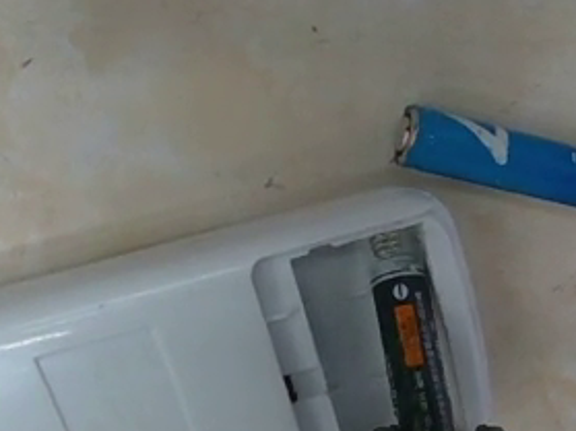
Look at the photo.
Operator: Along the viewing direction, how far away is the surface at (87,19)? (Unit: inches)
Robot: Its depth is about 5.8 in.
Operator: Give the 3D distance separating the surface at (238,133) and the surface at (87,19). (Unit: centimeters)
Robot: Best guess: 2.7 cm.
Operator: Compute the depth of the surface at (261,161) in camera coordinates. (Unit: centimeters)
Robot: I'd estimate 15.4 cm.
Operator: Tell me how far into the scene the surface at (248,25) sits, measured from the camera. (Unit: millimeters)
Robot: Around 148 mm.
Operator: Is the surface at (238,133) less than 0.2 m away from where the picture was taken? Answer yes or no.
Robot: Yes
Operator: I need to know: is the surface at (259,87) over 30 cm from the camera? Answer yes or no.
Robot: No
